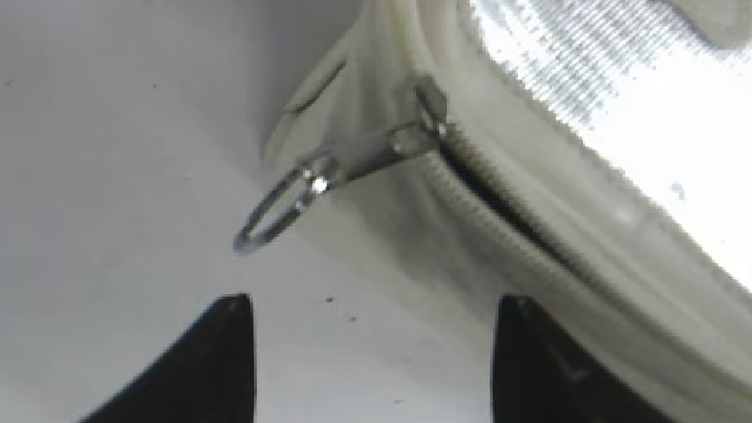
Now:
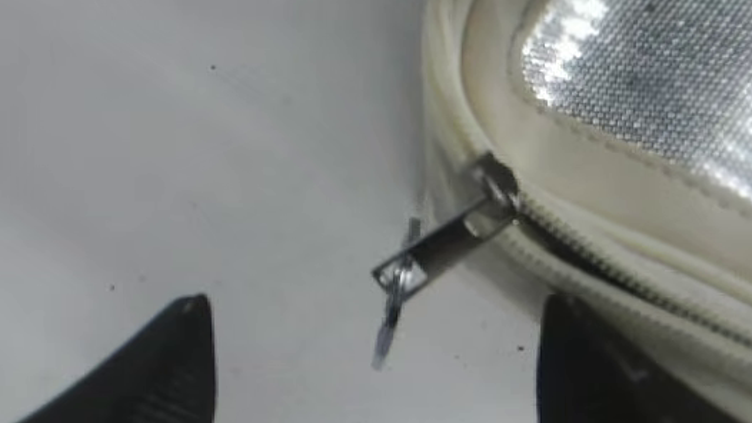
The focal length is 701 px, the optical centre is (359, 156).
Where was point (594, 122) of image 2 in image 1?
[518, 78]
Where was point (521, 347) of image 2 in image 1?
[330, 299]
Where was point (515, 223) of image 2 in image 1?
[437, 150]
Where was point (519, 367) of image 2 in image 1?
[325, 318]
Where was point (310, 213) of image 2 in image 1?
[148, 128]
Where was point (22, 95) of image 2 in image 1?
out of view
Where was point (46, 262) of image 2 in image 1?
out of view
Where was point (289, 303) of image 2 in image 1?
[104, 216]
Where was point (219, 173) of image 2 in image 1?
[52, 61]
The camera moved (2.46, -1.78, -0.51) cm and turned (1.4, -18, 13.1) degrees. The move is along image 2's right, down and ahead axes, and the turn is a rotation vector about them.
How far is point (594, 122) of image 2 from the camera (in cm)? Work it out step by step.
Same point in image 1: (518, 78)
Lens distortion: small
With the camera's turn undone = (518, 78) rotated by (-1.4, 18, -13.1) degrees = (749, 21)
Parallax in x = 749 - 594 = 155 px
Pixels from centre = 749 - 359 = 390 px
Depth = (focal length * move right - pixels from centre * move ahead) / parallax = (701 * 2.46 - 390 * (-0.51)) / 155 = (1724.46 - (-198.9)) / 155 = 1923.36 / 155 = 12.4 cm
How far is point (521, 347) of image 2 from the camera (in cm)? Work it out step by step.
Same point in image 1: (330, 299)
Lens distortion: small
With the camera's turn undone = (330, 299) rotated by (-1.4, 18, -13.1) degrees = (591, 301)
Parallax in x = 591 - 521 = 70 px
Pixels from centre = 591 - 359 = 232 px
Depth = (focal length * move right - pixels from centre * move ahead) / parallax = (701 * 2.46 - 232 * (-0.51)) / 70 = (1724.46 - (-118.32)) / 70 = 1842.78 / 70 = 26.3 cm
